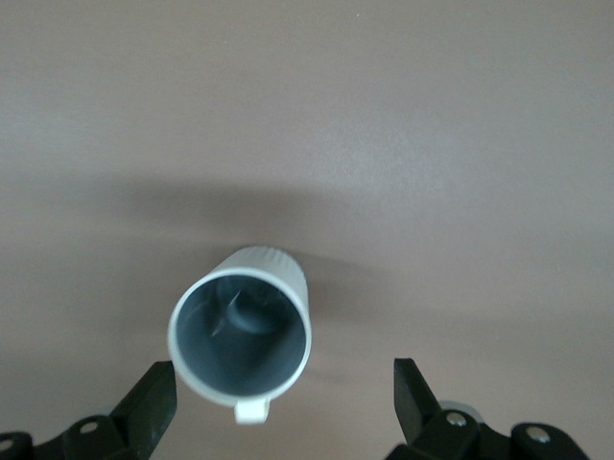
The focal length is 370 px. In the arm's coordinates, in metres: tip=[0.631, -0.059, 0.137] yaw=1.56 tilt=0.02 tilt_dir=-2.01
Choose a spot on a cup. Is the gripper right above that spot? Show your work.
Cup: pixel (240, 326)
Going straight down, the gripper lands at: (297, 287)
Gap right in the picture ~ -0.044 m
Gap up in the picture ~ -0.025 m
Picture right, in the arm's axes = (cos(yaw), sin(yaw)) = (cos(1.56), sin(1.56)) = (0.011, 1.000)
Picture up, in the arm's axes = (-sin(yaw), cos(yaw)) = (-1.000, 0.011)
Move = gap right * picture right + gap up * picture up = -0.044 * (0.011, 1.000) + (-0.025) * (-1.000, 0.011) = (0.025, -0.044) m
New position = tip + move = (0.631, -0.059) + (0.025, -0.044) = (0.656, -0.103) m
Length of the move = sqrt(0.025**2 + (-0.044)**2) = 0.051 m
Lined up (within 0.02 m)? 0.051 >= 0.02, so no
